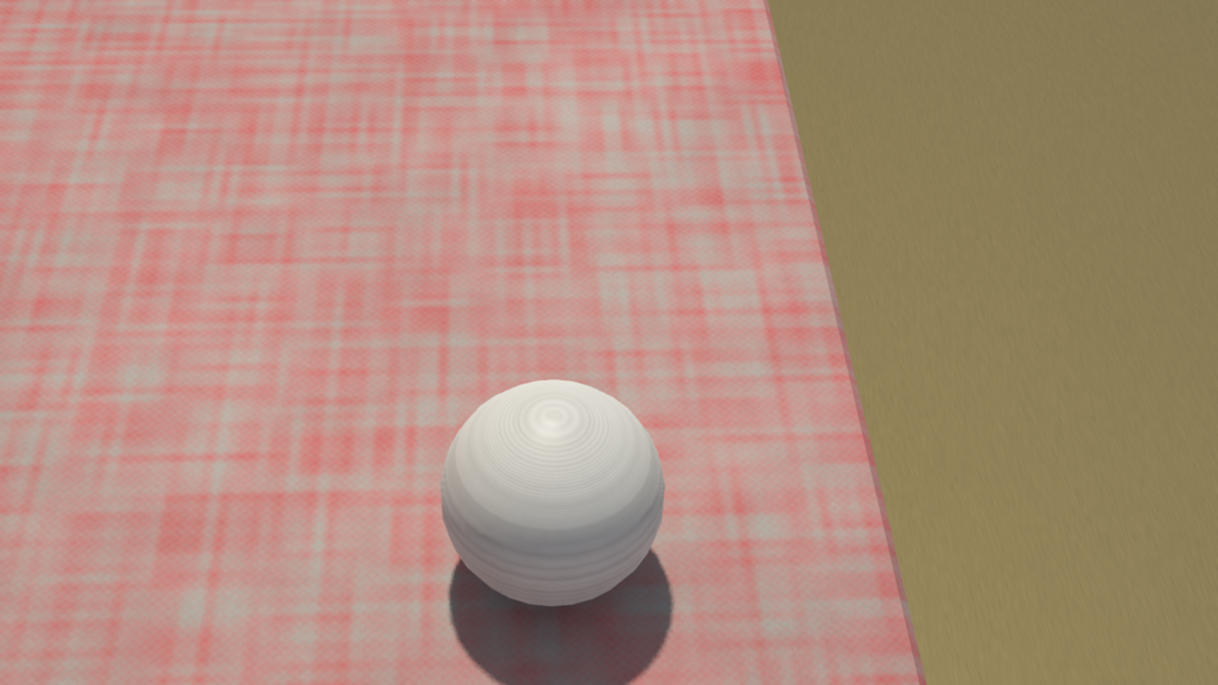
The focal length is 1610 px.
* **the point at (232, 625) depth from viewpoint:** 31.0 centimeters
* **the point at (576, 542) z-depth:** 28.9 centimeters
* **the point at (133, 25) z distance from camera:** 45.1 centimeters
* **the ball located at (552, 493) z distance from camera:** 28.7 centimeters
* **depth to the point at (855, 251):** 134.3 centimeters
